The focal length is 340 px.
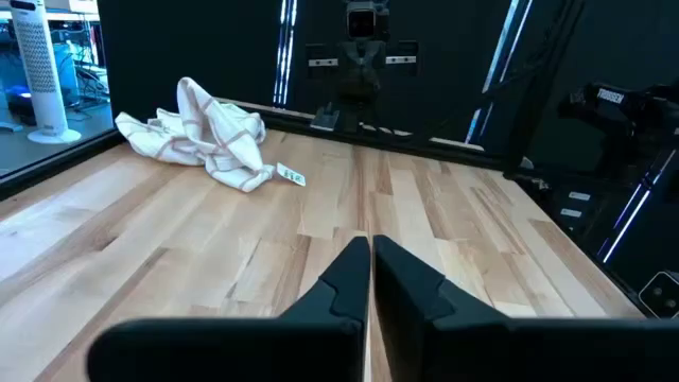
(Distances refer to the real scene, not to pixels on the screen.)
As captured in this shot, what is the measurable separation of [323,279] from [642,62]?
149.1 cm

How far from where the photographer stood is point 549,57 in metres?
0.657

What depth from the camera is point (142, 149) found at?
53.4 centimetres

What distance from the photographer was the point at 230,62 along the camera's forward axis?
1466mm

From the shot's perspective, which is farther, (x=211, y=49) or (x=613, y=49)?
(x=211, y=49)

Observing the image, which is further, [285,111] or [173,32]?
[173,32]

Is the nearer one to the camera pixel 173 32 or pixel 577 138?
pixel 577 138

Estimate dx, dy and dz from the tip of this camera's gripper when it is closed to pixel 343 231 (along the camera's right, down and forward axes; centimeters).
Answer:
(-0.9, 2.8, 33.4)

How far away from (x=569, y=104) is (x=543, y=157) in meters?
0.158

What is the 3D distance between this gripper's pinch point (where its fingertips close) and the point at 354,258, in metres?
0.024

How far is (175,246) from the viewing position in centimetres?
36.4

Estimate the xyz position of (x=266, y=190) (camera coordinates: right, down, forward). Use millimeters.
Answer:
(-111, -7, 508)

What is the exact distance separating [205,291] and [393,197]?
32.9 cm

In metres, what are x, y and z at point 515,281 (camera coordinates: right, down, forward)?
(0.206, 0.103, 0.408)

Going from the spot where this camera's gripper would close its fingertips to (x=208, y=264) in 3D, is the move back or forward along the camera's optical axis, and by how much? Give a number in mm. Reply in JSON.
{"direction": "forward", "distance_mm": 238}

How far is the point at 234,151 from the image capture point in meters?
0.510

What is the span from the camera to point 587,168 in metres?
0.821

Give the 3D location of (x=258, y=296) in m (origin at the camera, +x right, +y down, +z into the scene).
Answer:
(-0.078, 0.095, 0.321)

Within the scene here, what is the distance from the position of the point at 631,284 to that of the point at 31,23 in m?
3.889

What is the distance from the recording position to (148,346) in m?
0.035

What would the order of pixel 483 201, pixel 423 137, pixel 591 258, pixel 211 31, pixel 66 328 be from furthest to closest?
pixel 211 31
pixel 423 137
pixel 483 201
pixel 591 258
pixel 66 328

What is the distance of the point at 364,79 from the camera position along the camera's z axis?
535mm

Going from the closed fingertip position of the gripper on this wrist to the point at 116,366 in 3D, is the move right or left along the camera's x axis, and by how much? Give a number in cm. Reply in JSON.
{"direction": "left", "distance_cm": 3.4}

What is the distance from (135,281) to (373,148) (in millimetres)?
557

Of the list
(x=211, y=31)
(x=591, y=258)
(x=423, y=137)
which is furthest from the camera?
(x=211, y=31)

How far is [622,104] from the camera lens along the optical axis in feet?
2.100

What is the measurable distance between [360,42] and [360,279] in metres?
0.537
